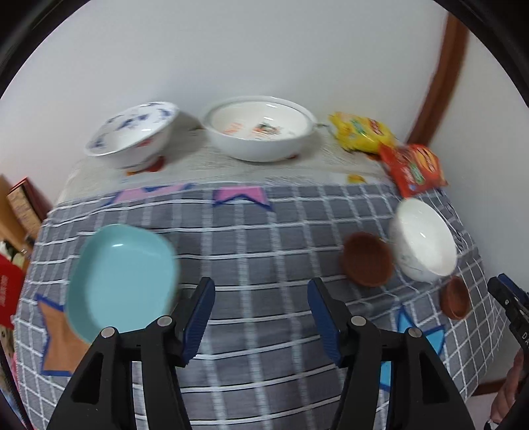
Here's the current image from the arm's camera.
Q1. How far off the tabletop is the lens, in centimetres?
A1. 21.4 centimeters

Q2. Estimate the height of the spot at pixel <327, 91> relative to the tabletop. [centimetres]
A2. 8.6 centimeters

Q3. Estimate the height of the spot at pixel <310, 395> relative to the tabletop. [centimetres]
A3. 0.0 centimeters

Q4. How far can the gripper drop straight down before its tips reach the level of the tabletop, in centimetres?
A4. 8.6 centimeters

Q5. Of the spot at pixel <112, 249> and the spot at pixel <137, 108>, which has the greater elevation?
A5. the spot at pixel <137, 108>

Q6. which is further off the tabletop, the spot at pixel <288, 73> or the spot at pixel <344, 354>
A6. the spot at pixel <344, 354>

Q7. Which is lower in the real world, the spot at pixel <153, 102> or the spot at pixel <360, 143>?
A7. the spot at pixel <360, 143>

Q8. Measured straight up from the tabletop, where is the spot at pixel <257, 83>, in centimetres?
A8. 9.3 centimeters

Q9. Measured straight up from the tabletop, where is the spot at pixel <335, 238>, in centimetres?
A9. 0.0 centimeters

